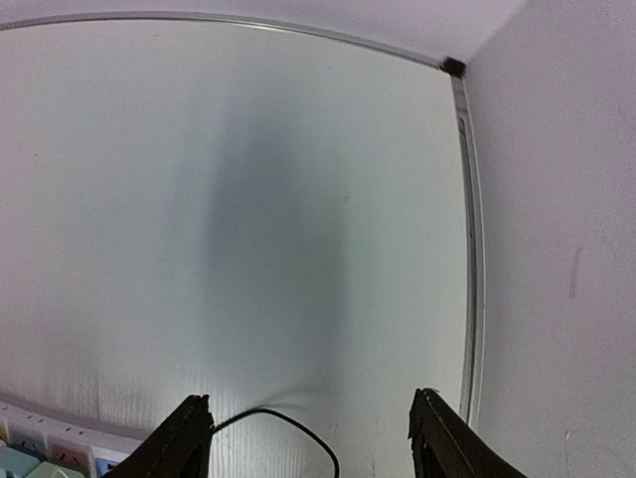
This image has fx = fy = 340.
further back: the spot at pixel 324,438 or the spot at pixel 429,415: spot at pixel 324,438
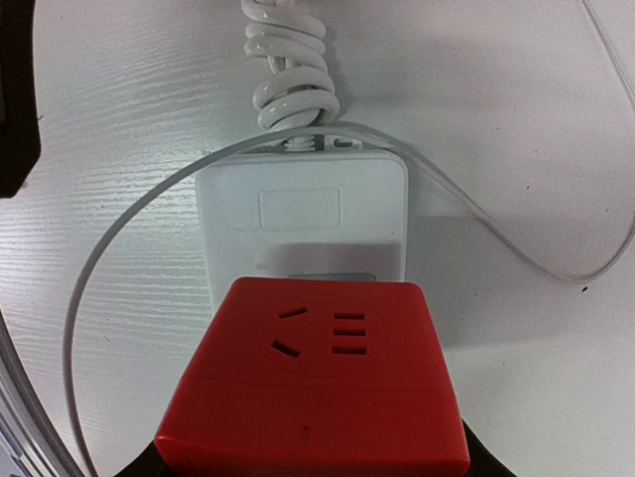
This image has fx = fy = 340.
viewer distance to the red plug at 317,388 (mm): 62
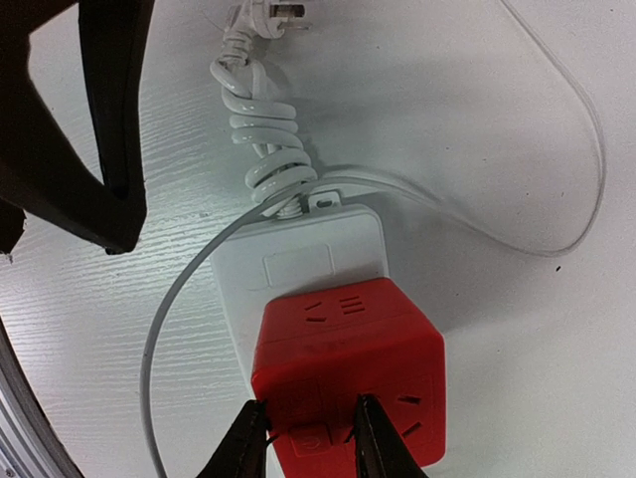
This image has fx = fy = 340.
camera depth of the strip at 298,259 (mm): 147
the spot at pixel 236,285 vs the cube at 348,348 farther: spot at pixel 236,285
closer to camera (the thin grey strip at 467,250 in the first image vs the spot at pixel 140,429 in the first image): spot at pixel 140,429 in the first image
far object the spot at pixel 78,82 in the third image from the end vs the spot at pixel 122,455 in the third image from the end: spot at pixel 78,82 in the third image from the end
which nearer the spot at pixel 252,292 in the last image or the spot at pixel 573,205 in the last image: spot at pixel 252,292 in the last image
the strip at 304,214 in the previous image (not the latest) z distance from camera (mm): 120
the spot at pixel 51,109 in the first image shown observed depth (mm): 268
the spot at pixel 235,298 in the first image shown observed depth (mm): 278
